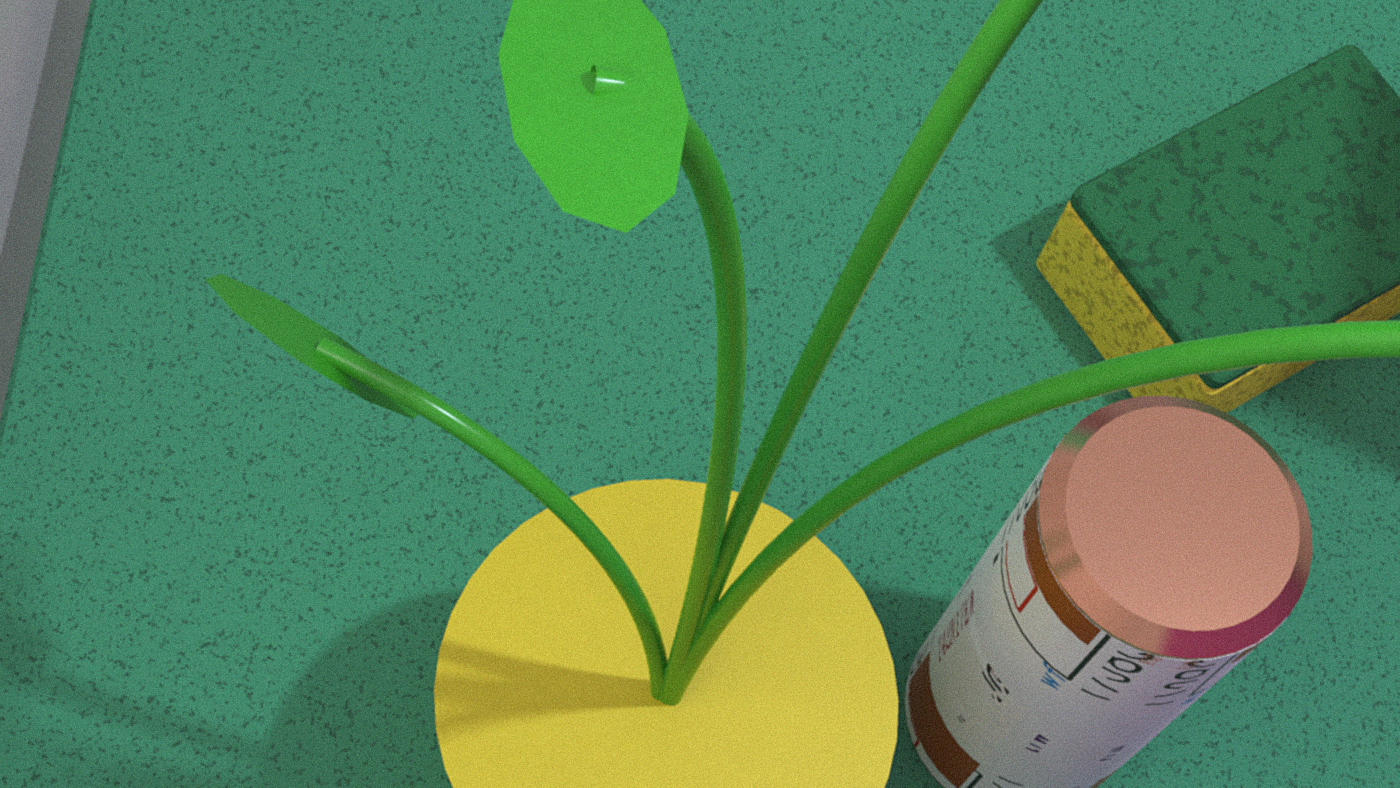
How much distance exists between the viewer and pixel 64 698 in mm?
502

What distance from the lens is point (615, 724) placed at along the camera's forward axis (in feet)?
1.41

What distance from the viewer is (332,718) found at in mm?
508

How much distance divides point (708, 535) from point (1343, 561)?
0.27m

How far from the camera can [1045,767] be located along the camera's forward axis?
1.546ft

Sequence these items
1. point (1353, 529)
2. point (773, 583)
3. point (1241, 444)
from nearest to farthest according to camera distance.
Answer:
point (1241, 444) → point (773, 583) → point (1353, 529)

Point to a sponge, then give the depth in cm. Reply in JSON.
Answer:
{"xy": [1242, 227], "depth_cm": 54.5}

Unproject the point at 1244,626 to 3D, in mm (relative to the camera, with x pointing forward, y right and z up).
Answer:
(399, 100, -43)

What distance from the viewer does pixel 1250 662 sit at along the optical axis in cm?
54.0

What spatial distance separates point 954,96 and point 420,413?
0.14 metres

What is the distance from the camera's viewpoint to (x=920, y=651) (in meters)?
0.52

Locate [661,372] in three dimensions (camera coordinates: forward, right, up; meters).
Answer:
(0.554, -0.010, 0.005)

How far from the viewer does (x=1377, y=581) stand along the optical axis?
553mm

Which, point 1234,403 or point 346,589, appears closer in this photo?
point 346,589

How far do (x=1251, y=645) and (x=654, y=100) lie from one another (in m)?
0.22

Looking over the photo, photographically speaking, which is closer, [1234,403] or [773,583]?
[773,583]

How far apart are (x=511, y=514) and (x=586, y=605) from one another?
0.10 meters

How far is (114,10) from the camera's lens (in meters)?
0.58
